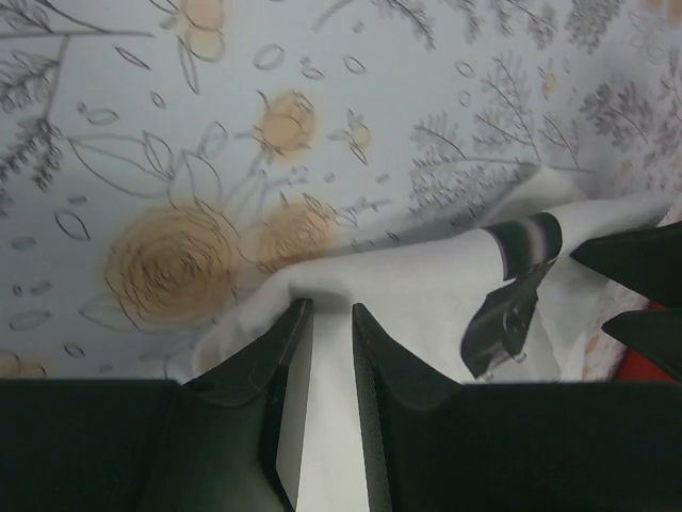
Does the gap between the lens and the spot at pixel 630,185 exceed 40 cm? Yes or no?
No
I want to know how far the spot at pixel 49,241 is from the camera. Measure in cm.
10.4 cm
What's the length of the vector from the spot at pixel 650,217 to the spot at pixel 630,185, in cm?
10.9 cm
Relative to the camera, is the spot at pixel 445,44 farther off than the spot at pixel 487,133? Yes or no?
No
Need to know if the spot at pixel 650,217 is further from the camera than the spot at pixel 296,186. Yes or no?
Yes
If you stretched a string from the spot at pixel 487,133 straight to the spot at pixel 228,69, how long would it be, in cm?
12.3 cm
